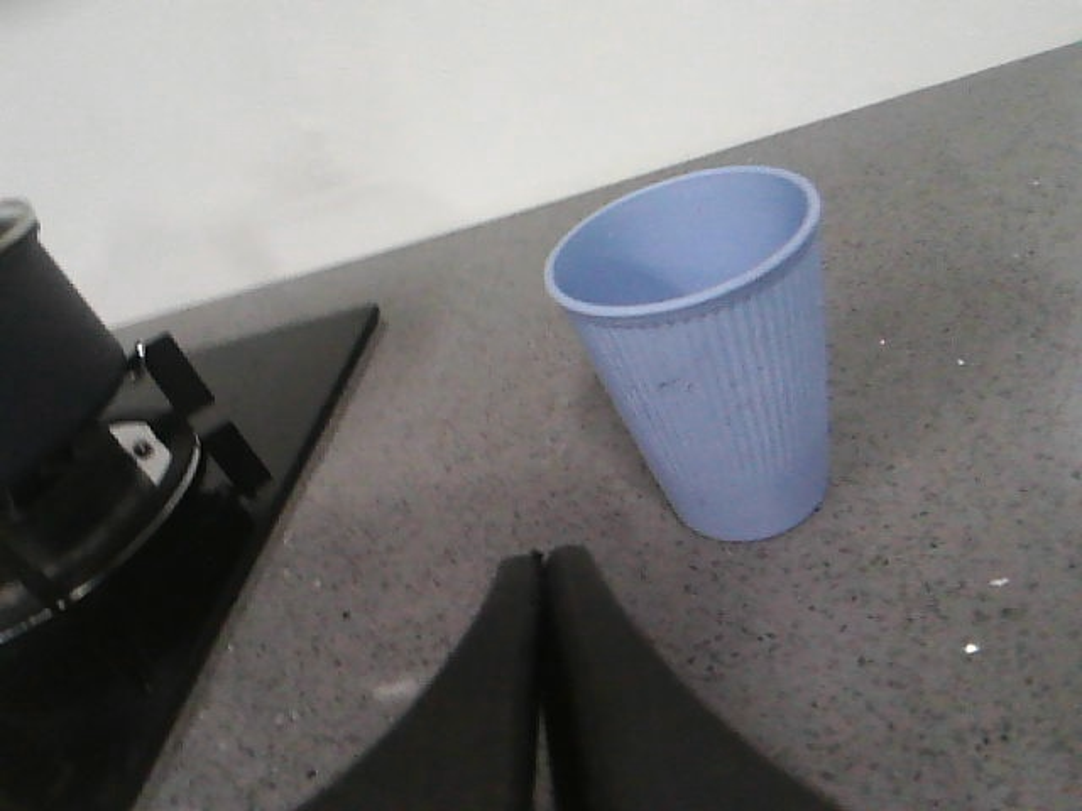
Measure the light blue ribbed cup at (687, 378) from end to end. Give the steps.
True size ≈ 11.8 cm
Edge pixels: (680, 176), (693, 528)
Size in the image = √((693 - 680)² + (528 - 176)²) = 352 px
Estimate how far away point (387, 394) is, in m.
0.446
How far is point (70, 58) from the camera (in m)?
0.557
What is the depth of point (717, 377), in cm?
22.7
